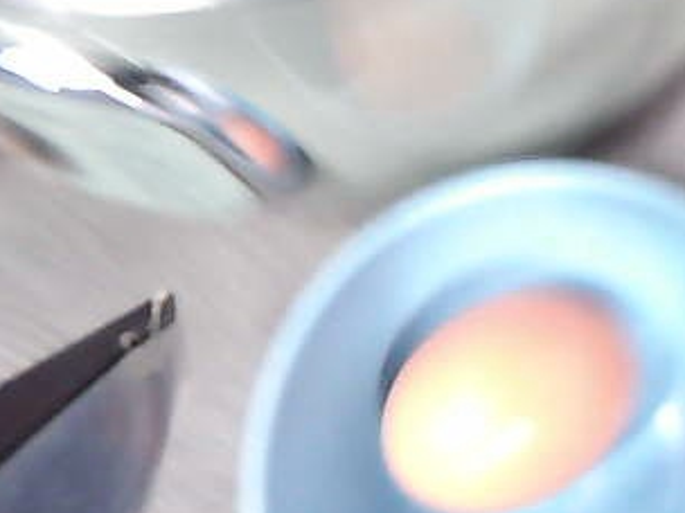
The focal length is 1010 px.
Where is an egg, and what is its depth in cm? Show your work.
Pixel: (517, 397)
Opposite edges: (394, 479), (623, 326)
Apparent size = sqrt((623 - 394)^2 + (479 - 326)^2) = 275 px
Real size: about 6.2 cm
Depth = focal length * real size / apparent size = 1010 * 6.2 / 275 = 22.8 cm
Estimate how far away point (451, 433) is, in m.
0.221
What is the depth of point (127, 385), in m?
0.102
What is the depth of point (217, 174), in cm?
19.0
